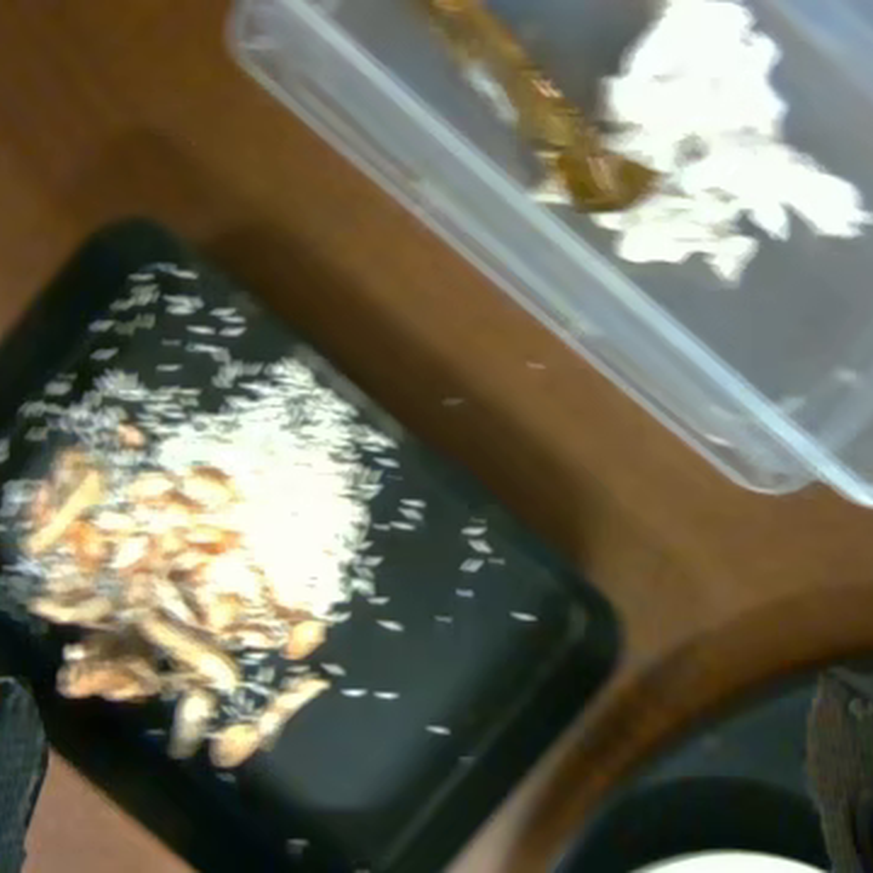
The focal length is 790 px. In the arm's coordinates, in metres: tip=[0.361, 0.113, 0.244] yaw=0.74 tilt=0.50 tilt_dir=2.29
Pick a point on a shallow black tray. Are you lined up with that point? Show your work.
Shallow black tray: at (372, 791)
Spot straight below the gripper: (423, 540)
Error right in the image ≈ -0.022 m
Error up in the image ≈ -0.110 m
Image right, in the arm's axes = (cos(yaw), sin(yaw)) = (cos(0.74), sin(0.74)) = (0.738, 0.674)
Image up, in the arm's axes = (-sin(yaw), cos(yaw)) = (-0.674, 0.738)
Move = error right × image right + error up × image up = -0.022 × (0.738, 0.674) + (-0.110) × (-0.674, 0.738) = (0.058, -0.096) m
New position = tip + move = (0.361, 0.113) + (0.058, -0.096) = (0.419, 0.017) m
Distance to move = √(0.058² + (-0.096)²) = 0.112 m
Lined up (within 0.02 m)? 0.112 ≥ 0.02, so no
